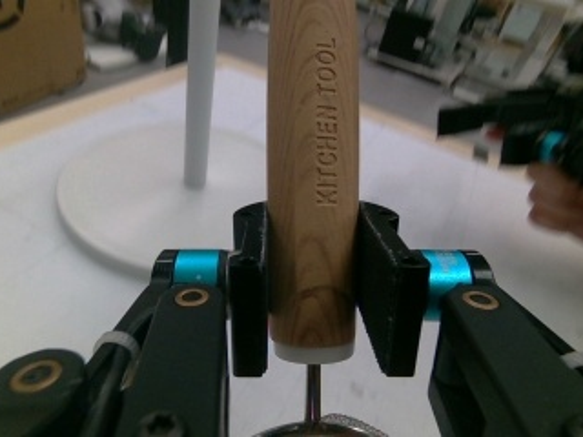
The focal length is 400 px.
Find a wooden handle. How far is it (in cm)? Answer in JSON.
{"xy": [312, 46], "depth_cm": 8.3}
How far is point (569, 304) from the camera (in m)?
0.326
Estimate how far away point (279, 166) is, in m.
0.086
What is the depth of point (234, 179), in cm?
35.2
